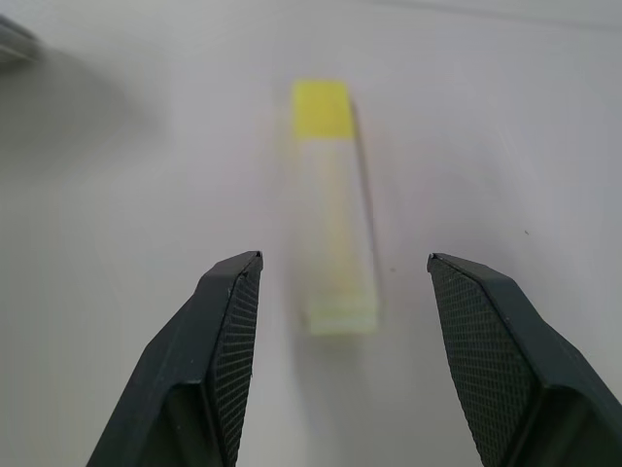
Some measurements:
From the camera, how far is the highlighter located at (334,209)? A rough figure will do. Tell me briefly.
Roughly 15cm from the viewpoint.

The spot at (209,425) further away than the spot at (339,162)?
no

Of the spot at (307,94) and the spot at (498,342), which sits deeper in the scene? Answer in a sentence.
The farther one is the spot at (307,94).

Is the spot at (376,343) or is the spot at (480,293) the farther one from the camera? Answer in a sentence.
The spot at (376,343) lies farther out.

